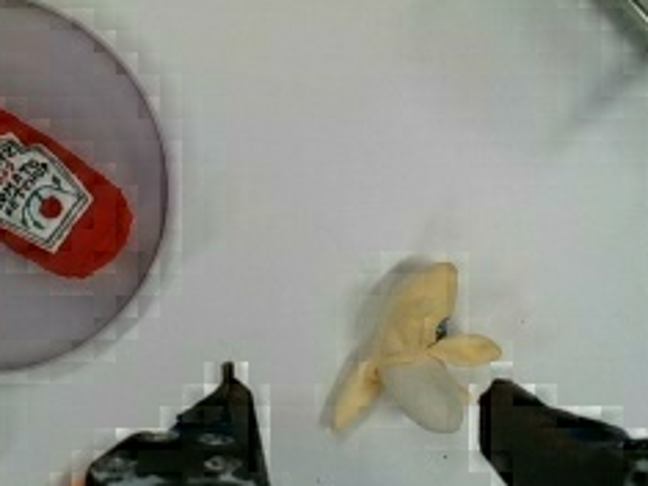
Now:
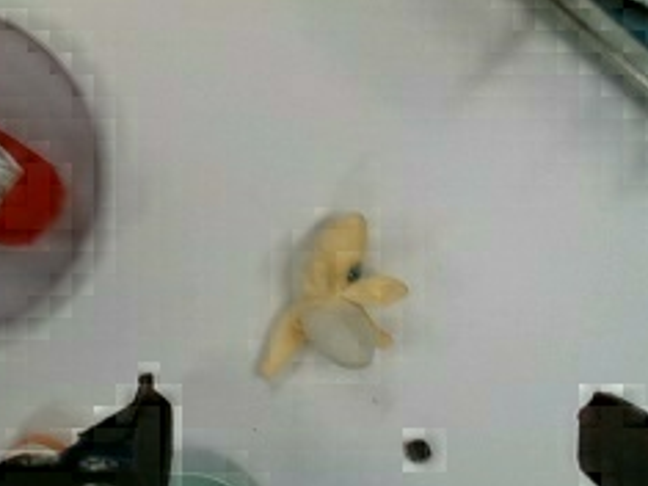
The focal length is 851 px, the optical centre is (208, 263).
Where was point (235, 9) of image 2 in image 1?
out of view
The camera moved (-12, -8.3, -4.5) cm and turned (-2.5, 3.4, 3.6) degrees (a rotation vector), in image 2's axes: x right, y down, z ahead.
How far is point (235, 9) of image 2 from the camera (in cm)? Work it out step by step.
Same point in image 1: out of view, so can't triangulate
Depth by eye ~ 61.1 cm
